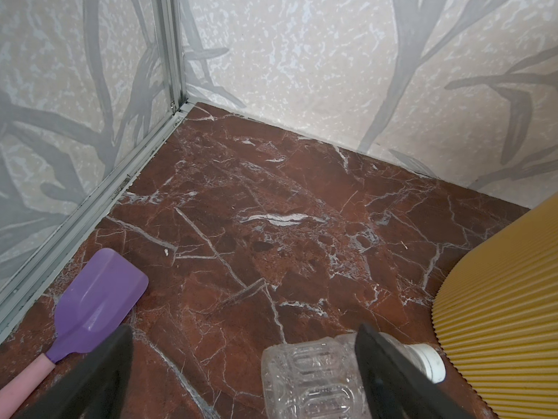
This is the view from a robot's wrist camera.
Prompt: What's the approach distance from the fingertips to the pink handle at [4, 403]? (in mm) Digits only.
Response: 49

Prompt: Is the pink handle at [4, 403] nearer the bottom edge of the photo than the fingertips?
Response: yes

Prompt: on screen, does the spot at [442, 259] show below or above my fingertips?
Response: above

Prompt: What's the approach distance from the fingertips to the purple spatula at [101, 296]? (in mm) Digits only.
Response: 121

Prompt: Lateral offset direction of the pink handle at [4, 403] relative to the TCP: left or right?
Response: left

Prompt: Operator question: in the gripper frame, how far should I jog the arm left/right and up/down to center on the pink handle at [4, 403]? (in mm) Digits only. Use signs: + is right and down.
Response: -192, 138

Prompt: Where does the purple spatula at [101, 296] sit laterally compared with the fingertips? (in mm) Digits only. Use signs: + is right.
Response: -143

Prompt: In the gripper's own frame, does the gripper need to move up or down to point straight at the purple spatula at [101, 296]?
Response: down

